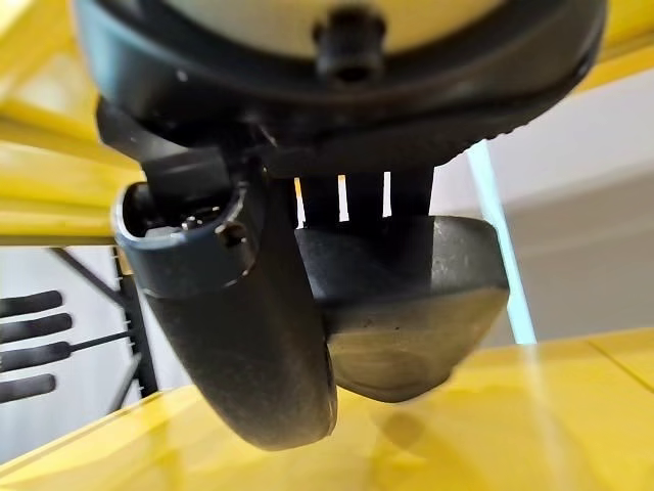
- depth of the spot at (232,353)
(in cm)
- About 6.6cm
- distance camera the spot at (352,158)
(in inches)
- About 2.4in
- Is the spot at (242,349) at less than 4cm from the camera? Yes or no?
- No
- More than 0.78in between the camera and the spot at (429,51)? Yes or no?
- Yes
